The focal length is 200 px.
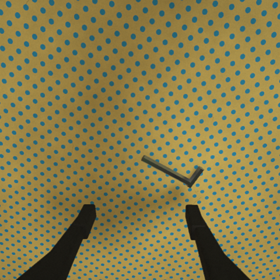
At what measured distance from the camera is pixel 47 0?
138 millimetres

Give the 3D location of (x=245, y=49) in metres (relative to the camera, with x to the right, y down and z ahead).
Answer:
(0.077, -0.066, 0.145)

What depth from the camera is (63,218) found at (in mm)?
195

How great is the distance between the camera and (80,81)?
154 millimetres

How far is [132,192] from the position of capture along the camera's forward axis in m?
0.185

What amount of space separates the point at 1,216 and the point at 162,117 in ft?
0.594

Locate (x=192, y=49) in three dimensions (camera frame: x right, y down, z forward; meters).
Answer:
(0.038, -0.066, 0.146)

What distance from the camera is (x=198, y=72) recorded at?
15.1cm

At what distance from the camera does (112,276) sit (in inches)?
8.62

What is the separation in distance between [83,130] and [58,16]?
84 mm

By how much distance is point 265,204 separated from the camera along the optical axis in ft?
0.612

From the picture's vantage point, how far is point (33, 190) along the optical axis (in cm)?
18.6

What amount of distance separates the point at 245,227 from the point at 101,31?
21.6 cm

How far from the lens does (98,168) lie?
0.178 metres

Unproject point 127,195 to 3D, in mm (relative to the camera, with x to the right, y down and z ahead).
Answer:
(-11, 52, 186)
